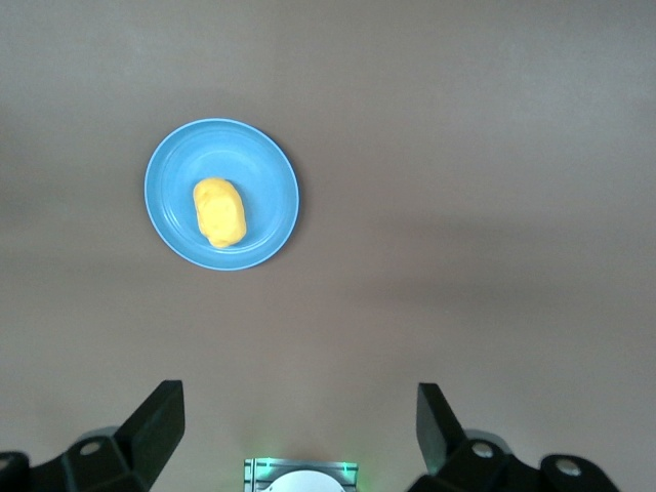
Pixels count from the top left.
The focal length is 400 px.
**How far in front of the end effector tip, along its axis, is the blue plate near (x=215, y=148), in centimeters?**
36.6 centimeters along the approach axis.

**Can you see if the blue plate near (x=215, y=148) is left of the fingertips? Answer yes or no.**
yes

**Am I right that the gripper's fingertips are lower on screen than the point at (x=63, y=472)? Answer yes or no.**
No.

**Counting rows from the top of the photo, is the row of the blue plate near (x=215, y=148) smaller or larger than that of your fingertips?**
The row number is smaller for the blue plate near (x=215, y=148).

